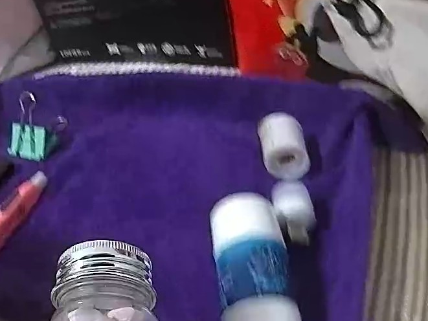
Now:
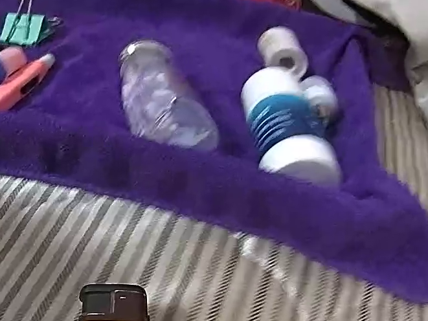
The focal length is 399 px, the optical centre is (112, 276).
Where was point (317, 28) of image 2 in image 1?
[321, 103]
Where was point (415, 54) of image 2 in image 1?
[427, 125]
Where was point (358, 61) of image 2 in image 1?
[365, 141]
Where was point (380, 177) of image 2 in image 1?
out of view
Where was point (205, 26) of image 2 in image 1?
[206, 115]
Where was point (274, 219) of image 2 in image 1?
out of view
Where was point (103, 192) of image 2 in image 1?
out of view
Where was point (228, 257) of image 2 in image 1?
out of view
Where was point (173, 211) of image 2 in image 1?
out of view
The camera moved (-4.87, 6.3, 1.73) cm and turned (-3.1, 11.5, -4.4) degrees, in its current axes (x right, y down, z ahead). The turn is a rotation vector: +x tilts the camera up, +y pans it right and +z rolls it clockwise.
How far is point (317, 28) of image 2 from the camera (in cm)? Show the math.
In image 1: (321, 103)
Lens distortion: too large to triangulate
Depth by eye ≈ 22.4 cm
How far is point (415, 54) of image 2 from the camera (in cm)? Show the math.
In image 1: (427, 125)
Lens distortion: too large to triangulate
Depth by eye ≈ 17.5 cm
